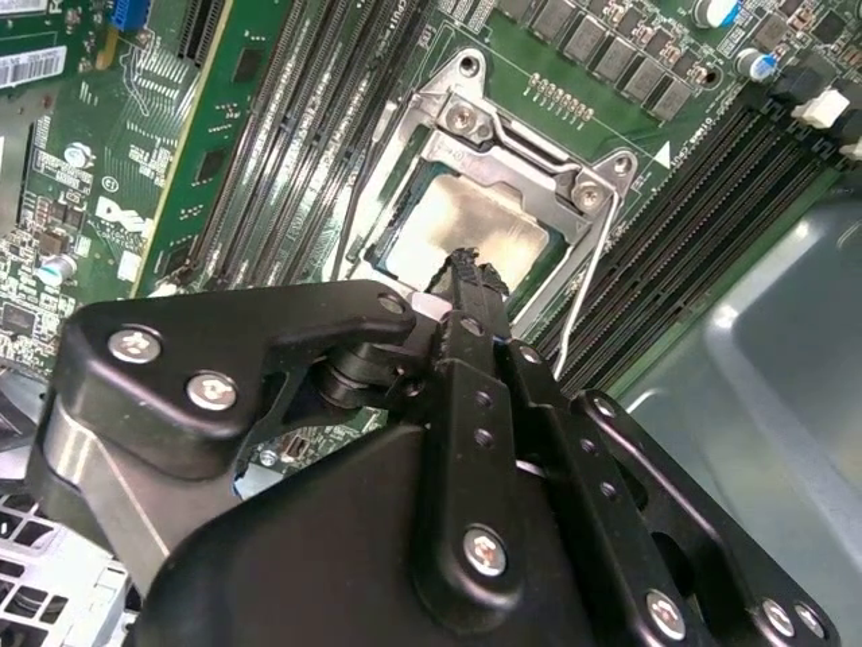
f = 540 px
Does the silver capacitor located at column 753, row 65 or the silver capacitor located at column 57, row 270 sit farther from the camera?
Farther: the silver capacitor located at column 57, row 270
